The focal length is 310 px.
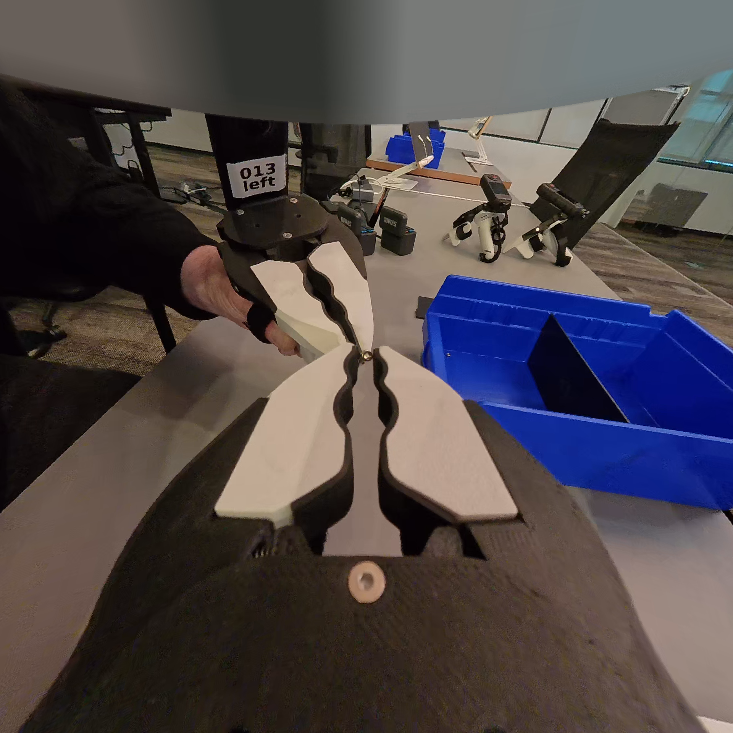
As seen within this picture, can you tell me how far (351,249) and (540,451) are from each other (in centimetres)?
21.4

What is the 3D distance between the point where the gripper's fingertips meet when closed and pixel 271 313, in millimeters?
70

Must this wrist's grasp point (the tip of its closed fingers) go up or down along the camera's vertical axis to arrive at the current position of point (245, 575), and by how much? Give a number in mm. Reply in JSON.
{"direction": "down", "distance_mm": 42}

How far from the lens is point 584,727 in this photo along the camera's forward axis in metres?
0.038

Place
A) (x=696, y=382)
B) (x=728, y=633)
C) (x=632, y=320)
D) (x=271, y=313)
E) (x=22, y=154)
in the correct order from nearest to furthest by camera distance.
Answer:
(x=271, y=313)
(x=728, y=633)
(x=22, y=154)
(x=696, y=382)
(x=632, y=320)

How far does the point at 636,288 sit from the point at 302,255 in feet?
11.013

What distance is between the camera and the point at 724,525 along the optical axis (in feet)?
0.897

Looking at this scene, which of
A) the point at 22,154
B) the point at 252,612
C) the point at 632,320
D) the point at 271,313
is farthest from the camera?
the point at 632,320

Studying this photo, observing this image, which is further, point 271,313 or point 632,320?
point 632,320

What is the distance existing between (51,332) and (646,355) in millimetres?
1935

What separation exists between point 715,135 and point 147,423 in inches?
247.66

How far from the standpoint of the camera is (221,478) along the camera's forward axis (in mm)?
71

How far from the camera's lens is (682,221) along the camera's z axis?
405.8cm

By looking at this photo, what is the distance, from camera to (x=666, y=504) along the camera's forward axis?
283mm

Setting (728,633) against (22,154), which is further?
(22,154)

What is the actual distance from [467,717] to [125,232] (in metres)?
0.373

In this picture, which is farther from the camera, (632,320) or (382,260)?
(382,260)

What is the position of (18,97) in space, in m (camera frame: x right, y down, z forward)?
(-0.289, -0.223, 0.255)

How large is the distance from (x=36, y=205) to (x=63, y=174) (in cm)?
3.7

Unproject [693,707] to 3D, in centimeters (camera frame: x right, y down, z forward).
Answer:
(19.3, 20.2, 18.2)

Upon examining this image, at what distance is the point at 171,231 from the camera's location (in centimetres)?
27.8

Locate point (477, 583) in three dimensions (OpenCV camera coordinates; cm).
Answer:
(1.8, 3.5, 5.0)

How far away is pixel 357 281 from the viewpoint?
0.633ft

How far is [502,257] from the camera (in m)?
0.787

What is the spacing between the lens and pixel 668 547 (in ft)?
0.829

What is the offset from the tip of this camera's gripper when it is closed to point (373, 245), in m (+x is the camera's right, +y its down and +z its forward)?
(0.016, -0.260, 0.536)

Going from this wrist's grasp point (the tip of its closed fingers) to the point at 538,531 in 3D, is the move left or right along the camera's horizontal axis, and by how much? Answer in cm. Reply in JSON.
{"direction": "right", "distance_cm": 3.4}
